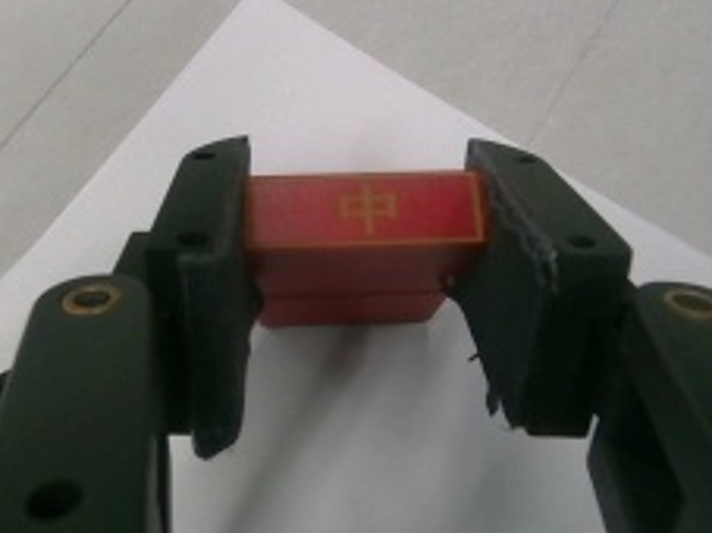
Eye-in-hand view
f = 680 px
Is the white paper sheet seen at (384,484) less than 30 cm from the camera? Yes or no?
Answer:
yes
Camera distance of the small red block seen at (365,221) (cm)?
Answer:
10 cm
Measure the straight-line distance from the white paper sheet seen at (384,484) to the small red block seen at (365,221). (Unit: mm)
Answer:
49 mm
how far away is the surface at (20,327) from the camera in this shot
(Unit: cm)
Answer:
12 cm
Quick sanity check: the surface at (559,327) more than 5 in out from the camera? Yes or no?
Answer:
no
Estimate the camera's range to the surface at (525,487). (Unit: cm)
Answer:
12 cm
